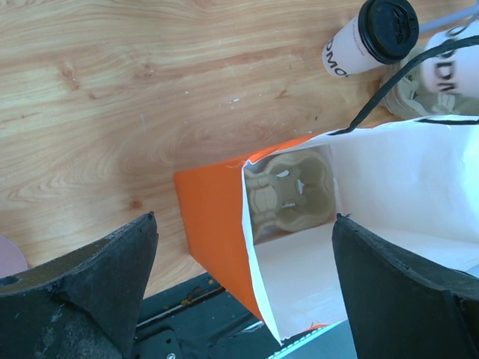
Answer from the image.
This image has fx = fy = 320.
- how much further forward from fingertips to the black lid @ x=388, y=19
(Unit: inches)
- Approx. 13.5 in.
- From the jaws, how far left or right is the black lid @ x=388, y=19 (inches)?
- It comes to 7.1 in right.
